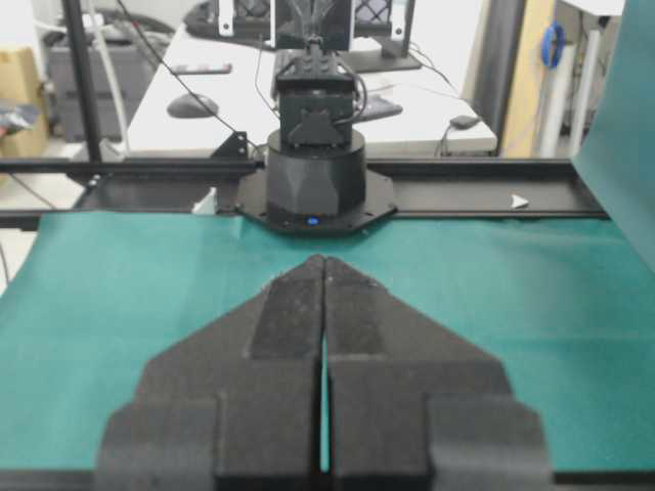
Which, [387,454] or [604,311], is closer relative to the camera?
[387,454]

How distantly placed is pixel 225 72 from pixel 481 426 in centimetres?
142.1

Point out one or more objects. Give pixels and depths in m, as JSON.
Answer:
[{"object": "white desk", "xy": [195, 137], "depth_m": 1.086}]

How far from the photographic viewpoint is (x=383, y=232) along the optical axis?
31.26 inches

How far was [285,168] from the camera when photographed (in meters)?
0.756

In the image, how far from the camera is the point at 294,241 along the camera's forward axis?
2.509 ft

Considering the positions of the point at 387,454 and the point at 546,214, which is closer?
the point at 387,454

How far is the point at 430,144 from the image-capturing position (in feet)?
3.633

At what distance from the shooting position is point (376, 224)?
2.660ft

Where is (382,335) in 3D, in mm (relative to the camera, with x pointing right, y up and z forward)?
(9, -13, 105)

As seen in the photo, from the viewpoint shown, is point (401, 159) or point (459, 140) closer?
point (401, 159)

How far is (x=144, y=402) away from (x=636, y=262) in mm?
759

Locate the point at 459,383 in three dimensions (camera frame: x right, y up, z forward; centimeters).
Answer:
(1.8, -1.7, 8.8)

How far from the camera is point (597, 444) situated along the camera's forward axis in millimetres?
511

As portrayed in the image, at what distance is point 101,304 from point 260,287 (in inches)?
6.14

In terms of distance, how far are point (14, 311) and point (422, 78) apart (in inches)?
40.48

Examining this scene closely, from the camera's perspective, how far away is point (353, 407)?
0.089 m

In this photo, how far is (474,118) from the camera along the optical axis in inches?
46.35
